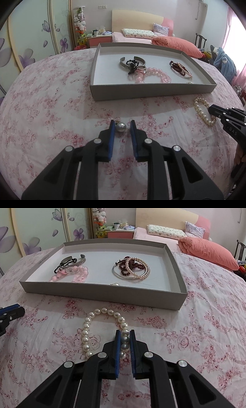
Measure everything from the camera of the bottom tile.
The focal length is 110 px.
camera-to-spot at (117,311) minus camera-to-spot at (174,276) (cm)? -2.8
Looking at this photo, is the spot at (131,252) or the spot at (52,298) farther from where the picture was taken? spot at (131,252)
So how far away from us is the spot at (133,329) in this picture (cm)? 13.6
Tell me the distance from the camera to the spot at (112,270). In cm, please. 21.5
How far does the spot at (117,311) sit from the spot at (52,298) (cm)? 12.4
